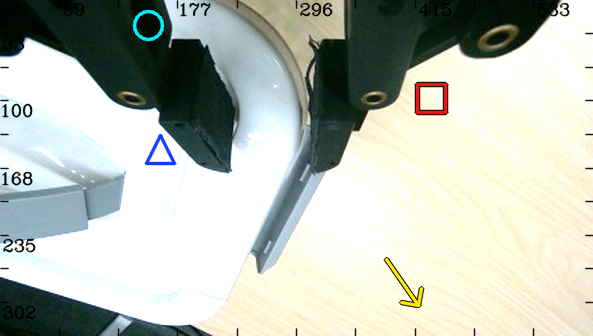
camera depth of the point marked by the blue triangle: 125mm.
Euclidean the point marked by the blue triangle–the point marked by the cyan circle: 69mm.
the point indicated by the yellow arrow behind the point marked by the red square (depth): 113mm.
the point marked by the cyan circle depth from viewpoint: 64mm.
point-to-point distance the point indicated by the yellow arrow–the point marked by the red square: 239mm.
